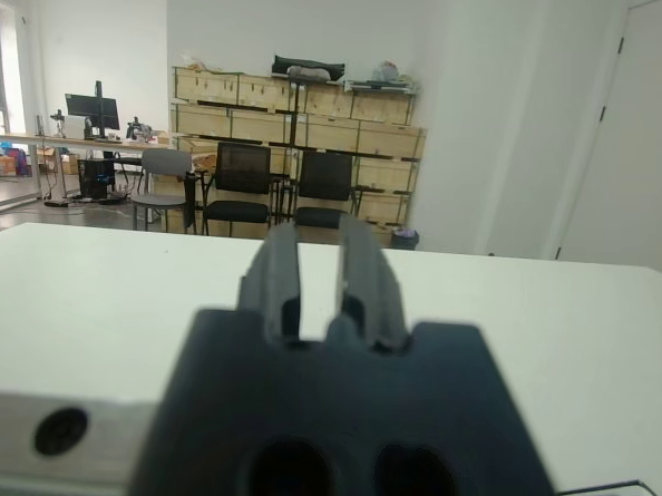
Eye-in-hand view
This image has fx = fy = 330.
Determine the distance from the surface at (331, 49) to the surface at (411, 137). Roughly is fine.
The surface at (411, 137) lies at a distance from the surface at (331, 49) of about 1.0m.
